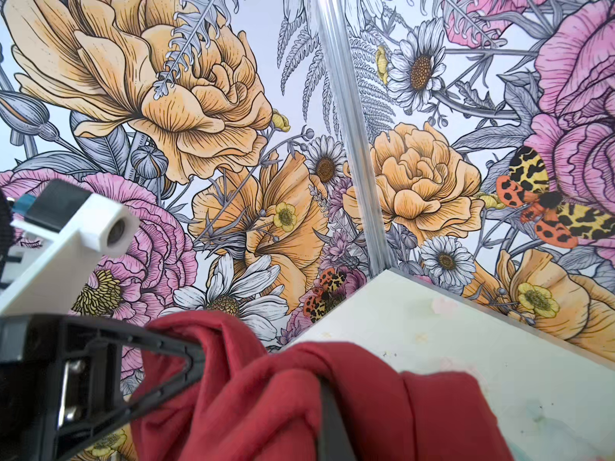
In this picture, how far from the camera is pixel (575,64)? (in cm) 30.5 cm
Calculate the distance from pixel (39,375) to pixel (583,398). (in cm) 57.2 cm
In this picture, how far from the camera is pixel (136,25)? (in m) 0.402 m
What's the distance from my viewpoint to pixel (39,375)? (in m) 0.122 m
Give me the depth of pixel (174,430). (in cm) 14.5 cm
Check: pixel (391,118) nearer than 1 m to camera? Yes
